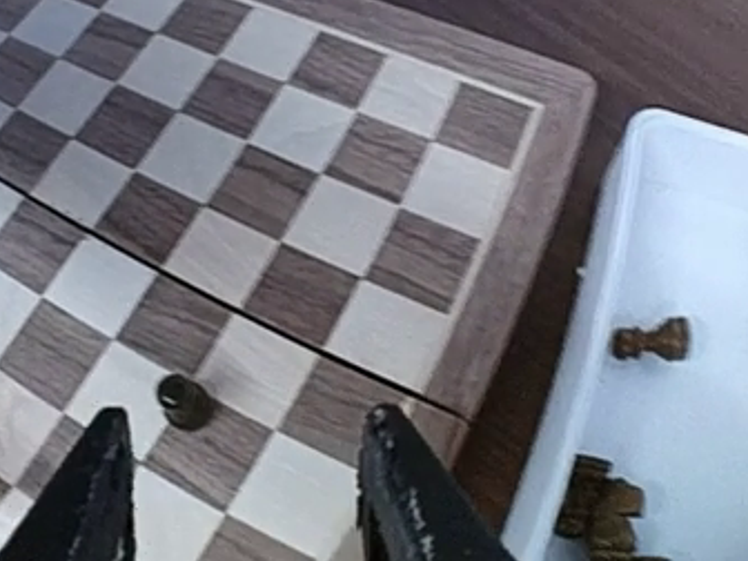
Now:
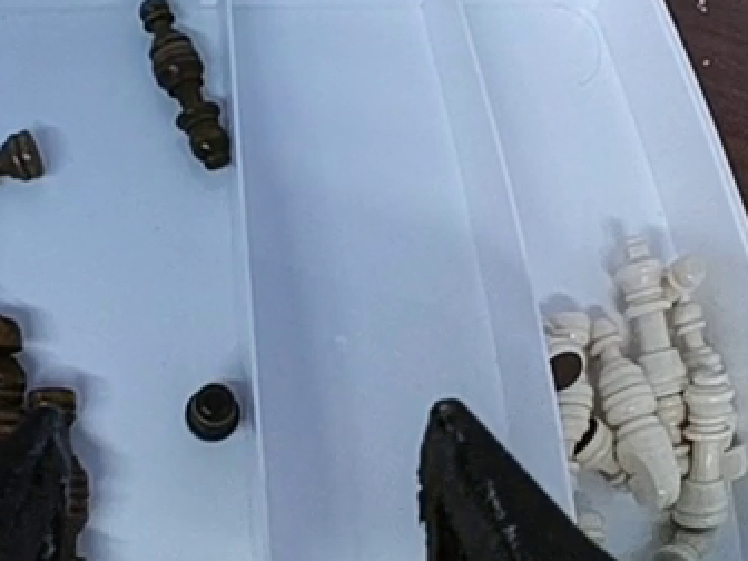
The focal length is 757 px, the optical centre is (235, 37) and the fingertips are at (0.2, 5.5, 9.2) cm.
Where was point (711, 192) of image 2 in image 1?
out of view
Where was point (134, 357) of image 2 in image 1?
[719, 541]
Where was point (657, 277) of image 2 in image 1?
out of view
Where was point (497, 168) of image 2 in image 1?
out of view
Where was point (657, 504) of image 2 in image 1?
out of view
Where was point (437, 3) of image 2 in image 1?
out of view
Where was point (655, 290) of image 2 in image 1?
out of view
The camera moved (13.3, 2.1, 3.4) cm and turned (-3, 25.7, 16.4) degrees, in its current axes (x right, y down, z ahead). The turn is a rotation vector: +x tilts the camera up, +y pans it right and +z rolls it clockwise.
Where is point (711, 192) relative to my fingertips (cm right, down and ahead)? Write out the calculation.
Same point in image 1: out of view, so can't triangulate
Estimated depth ≈ 21.7 cm
Right of the camera ≈ 16.1 cm
Down from the camera ≈ 5.2 cm
Offset = (right, down, depth) - fingertips = (16.1, 5.2, 21.7) - (0.2, 5.5, 9.2) = (15.9, -0.3, 12.5) cm
If I closed now, would that point be between the fingertips? no
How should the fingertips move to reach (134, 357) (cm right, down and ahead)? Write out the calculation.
Same point in image 1: (719, 541)
Lens distortion: too large to triangulate
Estimated depth ≈ 20.8 cm
Right of the camera ≈ -3.0 cm
Down from the camera ≈ 9.4 cm
Offset = (right, down, depth) - fingertips = (-3.0, 9.4, 20.8) - (0.2, 5.5, 9.2) = (-3.2, 3.9, 11.6) cm
If I closed now, would that point be between the fingertips? no
